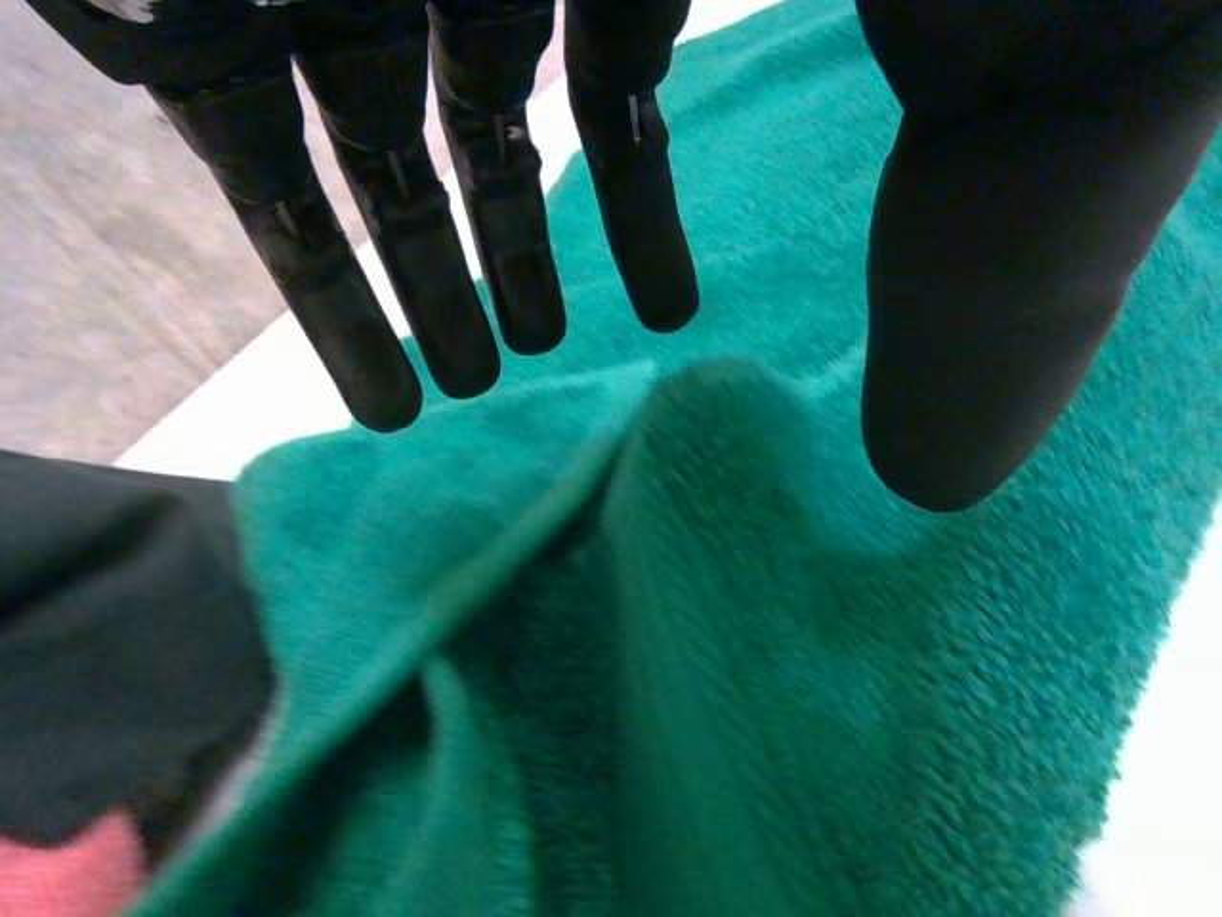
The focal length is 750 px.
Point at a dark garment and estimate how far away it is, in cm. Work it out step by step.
Pixel: (134, 660)
Endpoints: (136, 474), (136, 810)
Size in the image = 810 - 474 = 336 px
True size ~ 8.4 cm
Depth = focal length * true size / size in the image = 750 * 8.4 / 336 = 18.8 cm
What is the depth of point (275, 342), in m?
0.544
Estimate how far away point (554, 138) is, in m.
0.574
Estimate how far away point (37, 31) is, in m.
0.479
